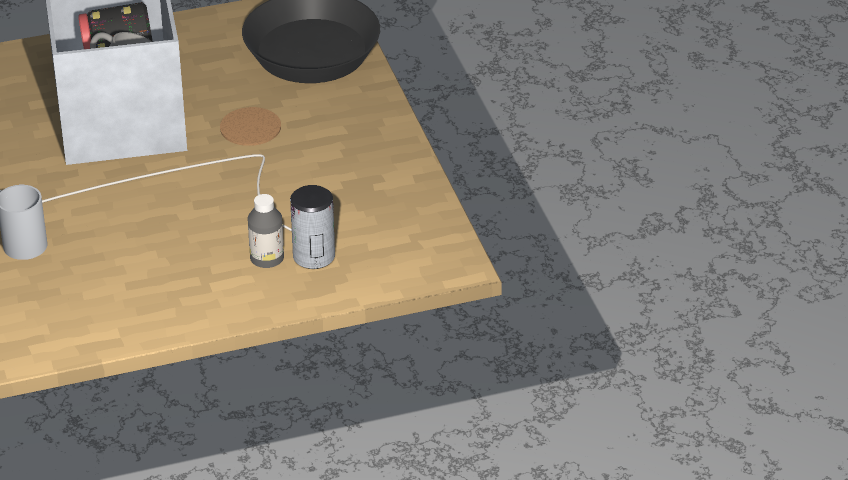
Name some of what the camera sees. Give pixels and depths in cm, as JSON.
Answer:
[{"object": "pan", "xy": [311, 38], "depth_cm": 434.7}]

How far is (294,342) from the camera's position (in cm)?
514.1

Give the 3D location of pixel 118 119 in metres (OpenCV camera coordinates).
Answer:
(-0.497, -0.196, 4.040)

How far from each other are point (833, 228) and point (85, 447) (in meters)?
1.704

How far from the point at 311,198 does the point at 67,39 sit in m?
0.699

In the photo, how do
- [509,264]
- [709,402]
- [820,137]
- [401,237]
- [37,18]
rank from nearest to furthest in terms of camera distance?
[401,237] < [709,402] < [509,264] < [820,137] < [37,18]

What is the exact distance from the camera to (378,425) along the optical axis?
4949mm

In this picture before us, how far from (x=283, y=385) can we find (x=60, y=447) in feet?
1.536

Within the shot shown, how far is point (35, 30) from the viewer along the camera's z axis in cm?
601.6

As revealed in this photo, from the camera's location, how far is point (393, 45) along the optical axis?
19.562ft

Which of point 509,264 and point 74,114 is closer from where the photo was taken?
point 74,114

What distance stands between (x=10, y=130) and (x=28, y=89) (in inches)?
4.61

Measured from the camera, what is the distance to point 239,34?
4.364 meters

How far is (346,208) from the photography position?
3.987 m

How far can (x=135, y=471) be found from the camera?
485.1 centimetres

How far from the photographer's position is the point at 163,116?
4053mm

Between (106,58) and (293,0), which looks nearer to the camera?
(106,58)

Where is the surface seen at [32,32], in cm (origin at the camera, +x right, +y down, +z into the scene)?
(-94.8, -50.3, 601.0)
